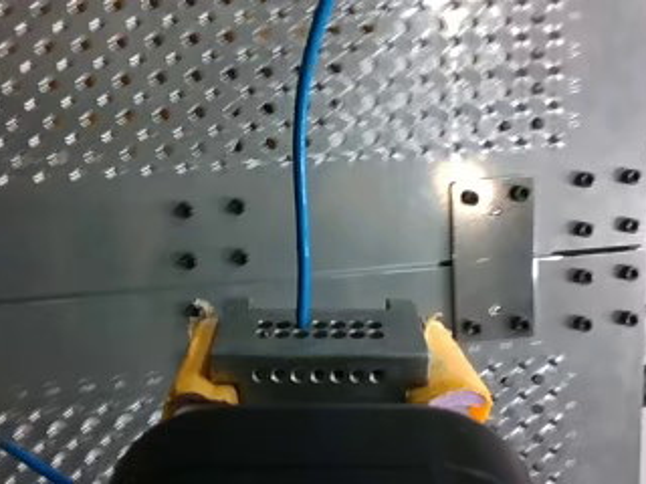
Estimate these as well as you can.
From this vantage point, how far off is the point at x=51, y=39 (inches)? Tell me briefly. Depth: 13.1 in.
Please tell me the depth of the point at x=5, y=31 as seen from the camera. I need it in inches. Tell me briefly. 13.0 in, roughly.
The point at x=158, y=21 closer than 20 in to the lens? yes
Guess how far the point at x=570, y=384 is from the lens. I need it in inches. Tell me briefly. The depth is 15.4 in.
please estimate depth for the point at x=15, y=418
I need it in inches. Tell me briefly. The point at x=15, y=418 sits about 14.1 in away.
